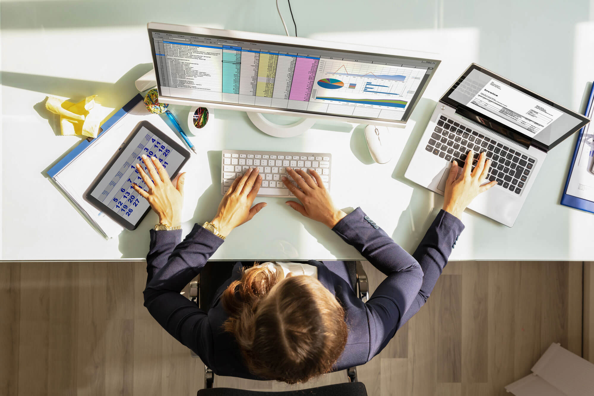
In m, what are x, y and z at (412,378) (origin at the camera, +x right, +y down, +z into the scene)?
(0.56, 0.88, 1.75)

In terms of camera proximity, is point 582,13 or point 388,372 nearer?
point 582,13

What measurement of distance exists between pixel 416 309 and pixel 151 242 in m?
0.82

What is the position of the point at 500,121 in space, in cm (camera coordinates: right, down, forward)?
(61, -23, 107)

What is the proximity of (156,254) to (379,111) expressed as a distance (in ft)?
2.40

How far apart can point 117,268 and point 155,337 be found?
0.36 metres

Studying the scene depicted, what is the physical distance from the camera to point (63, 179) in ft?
3.33

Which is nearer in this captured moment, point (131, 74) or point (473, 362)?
point (131, 74)

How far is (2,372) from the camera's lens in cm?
162

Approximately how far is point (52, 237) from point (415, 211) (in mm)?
1078

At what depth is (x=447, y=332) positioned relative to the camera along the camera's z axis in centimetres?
176

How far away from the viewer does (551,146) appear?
111 cm

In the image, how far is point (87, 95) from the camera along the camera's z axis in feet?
3.40

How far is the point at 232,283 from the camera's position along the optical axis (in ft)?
3.21

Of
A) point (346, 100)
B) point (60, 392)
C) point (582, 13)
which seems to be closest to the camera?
point (346, 100)

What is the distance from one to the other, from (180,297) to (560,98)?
133cm

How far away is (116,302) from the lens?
1642 millimetres

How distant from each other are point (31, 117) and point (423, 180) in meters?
1.17

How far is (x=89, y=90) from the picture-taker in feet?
3.41

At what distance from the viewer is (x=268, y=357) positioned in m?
0.76

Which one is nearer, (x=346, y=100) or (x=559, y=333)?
(x=346, y=100)

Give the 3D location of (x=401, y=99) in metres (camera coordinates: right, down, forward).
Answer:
(0.26, -0.24, 0.89)

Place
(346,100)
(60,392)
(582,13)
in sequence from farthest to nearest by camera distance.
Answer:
(60,392)
(582,13)
(346,100)
